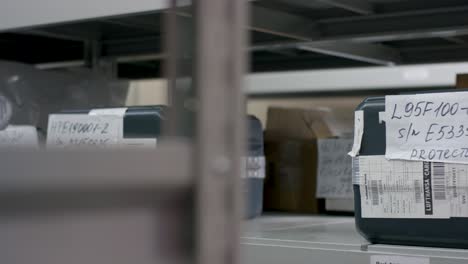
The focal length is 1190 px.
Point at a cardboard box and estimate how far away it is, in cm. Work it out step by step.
Position in the image: (293, 159)
Endpoints: (290, 211), (295, 109)
Span in the image = sqrt((295 - 290)**2 + (211 - 109)**2) = 102 px
Real span ~ 37.3 cm
Distance from the camera = focal length * real span / span in the image = 1190 * 37.3 / 102 = 435.2 cm
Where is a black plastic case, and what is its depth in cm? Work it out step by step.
Position in the image: (138, 120)
Endpoints: (59, 113), (163, 122)
Span in the image = sqrt((163 - 59)**2 + (122 - 113)**2) = 104 px
Real span ~ 31.4 cm
Distance from the camera = focal length * real span / span in the image = 1190 * 31.4 / 104 = 359.3 cm
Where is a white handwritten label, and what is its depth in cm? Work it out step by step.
Position in the image: (84, 131)
Endpoints: (47, 131), (122, 130)
Span in the image = sqrt((122 - 47)**2 + (131 - 130)**2) = 75 px
Real span ~ 22.9 cm
Distance from the camera = focal length * real span / span in the image = 1190 * 22.9 / 75 = 363.3 cm
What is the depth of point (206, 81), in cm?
219.2
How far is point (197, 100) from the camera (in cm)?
219.3
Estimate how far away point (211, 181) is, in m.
2.188
